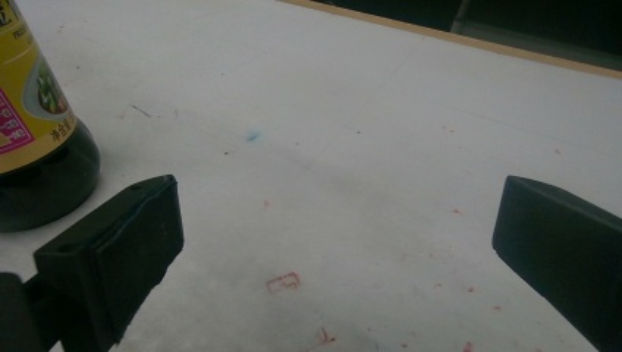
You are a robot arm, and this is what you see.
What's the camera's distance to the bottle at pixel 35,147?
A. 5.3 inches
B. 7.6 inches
A
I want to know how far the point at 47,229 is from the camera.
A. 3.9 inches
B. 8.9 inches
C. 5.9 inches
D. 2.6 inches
C
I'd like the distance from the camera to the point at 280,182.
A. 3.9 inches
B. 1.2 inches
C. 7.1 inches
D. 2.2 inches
C
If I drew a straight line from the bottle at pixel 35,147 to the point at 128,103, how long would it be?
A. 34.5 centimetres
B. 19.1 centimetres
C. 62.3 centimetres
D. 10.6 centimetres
D
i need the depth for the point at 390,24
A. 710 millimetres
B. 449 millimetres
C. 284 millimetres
B
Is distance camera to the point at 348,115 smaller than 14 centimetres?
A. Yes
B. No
B
